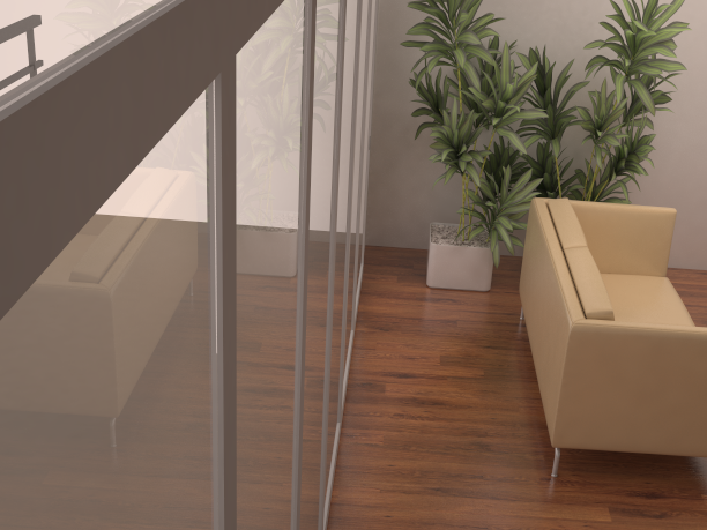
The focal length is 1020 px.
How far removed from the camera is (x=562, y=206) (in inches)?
228

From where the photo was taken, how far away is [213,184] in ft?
3.84

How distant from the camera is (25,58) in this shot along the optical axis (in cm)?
58

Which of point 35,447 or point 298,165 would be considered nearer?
point 35,447

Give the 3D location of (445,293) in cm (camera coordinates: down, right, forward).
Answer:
(19, 60, 662)

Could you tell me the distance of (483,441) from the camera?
495cm

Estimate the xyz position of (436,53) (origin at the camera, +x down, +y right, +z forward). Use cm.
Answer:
(-128, 51, 629)

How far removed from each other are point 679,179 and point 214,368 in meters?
6.32

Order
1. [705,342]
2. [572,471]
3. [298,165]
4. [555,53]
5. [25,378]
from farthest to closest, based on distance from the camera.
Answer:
1. [555,53]
2. [572,471]
3. [705,342]
4. [298,165]
5. [25,378]

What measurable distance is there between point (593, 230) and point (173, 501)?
5197 mm

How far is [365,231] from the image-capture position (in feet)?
23.6

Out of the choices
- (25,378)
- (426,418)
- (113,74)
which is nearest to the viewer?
(25,378)

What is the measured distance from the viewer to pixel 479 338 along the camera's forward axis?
602 cm

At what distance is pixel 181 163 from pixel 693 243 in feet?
22.0

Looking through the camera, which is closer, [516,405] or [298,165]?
[298,165]

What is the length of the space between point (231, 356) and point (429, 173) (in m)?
5.89

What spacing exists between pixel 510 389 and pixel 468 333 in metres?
0.70

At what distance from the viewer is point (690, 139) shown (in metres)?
6.92

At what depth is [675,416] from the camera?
14.8 feet

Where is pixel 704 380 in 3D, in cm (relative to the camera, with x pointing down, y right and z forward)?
(51, 156, 444)

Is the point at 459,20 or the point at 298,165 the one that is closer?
the point at 298,165

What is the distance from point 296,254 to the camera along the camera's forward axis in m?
2.19

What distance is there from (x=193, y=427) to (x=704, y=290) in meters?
6.33
